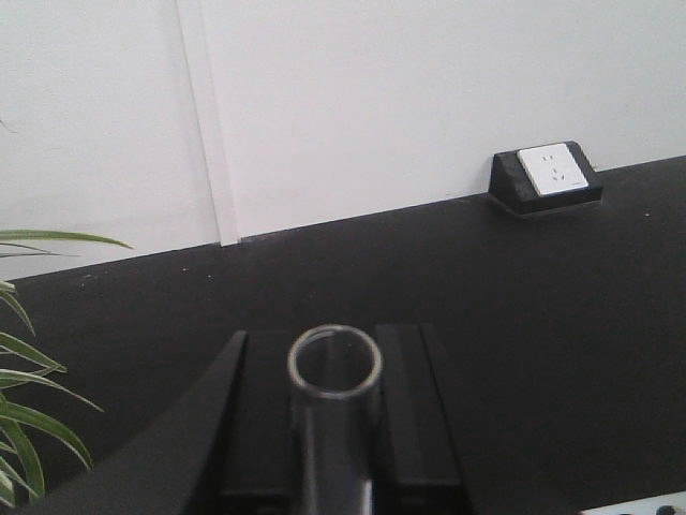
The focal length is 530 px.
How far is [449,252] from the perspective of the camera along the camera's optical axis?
28.74 inches

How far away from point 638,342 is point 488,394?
7.27 inches

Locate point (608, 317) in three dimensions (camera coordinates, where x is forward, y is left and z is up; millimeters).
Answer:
(603, -313, -93)

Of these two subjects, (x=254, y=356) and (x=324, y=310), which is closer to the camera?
(x=254, y=356)

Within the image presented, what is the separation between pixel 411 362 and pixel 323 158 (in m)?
0.683

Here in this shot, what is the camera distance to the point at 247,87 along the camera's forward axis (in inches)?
27.19

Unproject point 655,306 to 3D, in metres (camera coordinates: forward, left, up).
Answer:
(0.614, -0.373, -0.082)

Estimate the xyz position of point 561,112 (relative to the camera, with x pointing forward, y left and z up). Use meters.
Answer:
(0.848, -0.366, 0.196)

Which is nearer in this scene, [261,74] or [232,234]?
[261,74]

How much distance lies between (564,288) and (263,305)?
36.9cm

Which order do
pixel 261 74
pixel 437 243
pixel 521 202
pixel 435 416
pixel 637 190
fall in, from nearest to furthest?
pixel 435 416
pixel 261 74
pixel 437 243
pixel 521 202
pixel 637 190

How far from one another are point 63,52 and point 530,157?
668 millimetres

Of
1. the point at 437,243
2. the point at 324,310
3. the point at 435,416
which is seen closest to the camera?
the point at 435,416

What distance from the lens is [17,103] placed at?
624 millimetres

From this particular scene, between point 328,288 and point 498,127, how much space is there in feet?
1.274

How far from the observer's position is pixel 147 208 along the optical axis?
2.398 ft

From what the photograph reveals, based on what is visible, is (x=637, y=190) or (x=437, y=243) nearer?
(x=437, y=243)

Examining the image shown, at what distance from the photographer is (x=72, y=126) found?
0.652m

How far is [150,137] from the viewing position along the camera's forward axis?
2.250ft

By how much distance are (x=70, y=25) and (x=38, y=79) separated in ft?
0.245

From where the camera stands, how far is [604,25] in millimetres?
796

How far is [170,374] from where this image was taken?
55.6cm

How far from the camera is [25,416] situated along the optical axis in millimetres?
339
